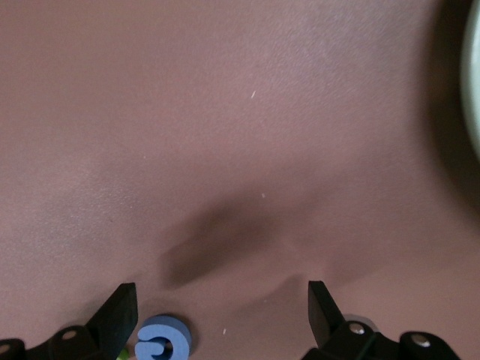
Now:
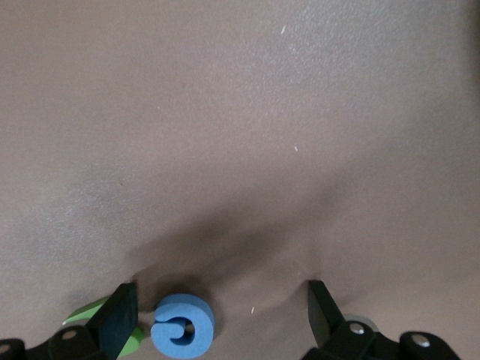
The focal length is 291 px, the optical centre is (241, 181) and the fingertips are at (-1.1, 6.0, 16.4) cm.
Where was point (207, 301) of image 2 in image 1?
[186, 322]
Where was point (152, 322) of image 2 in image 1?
[136, 341]
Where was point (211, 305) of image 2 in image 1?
[189, 325]
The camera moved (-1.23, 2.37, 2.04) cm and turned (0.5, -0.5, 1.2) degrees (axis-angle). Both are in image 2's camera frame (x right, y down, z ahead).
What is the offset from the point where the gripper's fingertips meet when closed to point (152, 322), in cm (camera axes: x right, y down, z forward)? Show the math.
In image 1: (136, 341)
Lens distortion: small
Corrected for the turn = (136, 341) rotated by (-0.5, 0.5, -1.2) degrees = (142, 346)
Parallax in y = 346 - 322 = 24 px
Pixels from centre = 346 - 181 = 165 px
Depth = (focal length * move down - pixels from centre * move ahead) / parallax = (291 * 2.37 - 165 * 2.04) / 24 = (689.67 - 336.6) / 24 = 353.07 / 24 = 14.7 cm
Right of the camera = (x - centre x) * depth / focal length = (152 - 241) * 14.7 / 291 = -4.5 cm
Down from the camera = (y - centre y) * depth / focal length = (322 - 181) * 14.7 / 291 = 7.1 cm
From the fingertips = (right, down, depth) - fingertips = (-4.5, 7.1, 14.7) - (-1.1, 6.0, 16.4) = (-3.4, 1.1, -1.7) cm
Between the fingers? maybe
